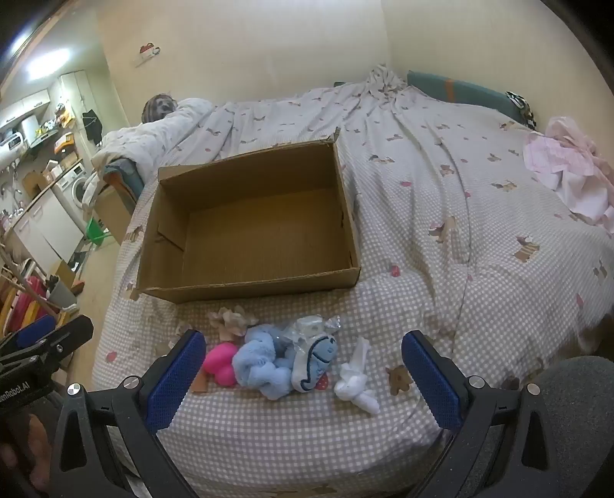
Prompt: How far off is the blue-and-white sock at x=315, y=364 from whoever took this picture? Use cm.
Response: Roughly 21.3 centimeters from the viewpoint.

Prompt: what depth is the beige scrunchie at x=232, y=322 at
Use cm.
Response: I'd say 25.0 centimeters.

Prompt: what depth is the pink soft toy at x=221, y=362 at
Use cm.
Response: Roughly 23.4 centimeters from the viewpoint.

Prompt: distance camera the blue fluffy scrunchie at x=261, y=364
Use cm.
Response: It's 21.0 centimeters away.

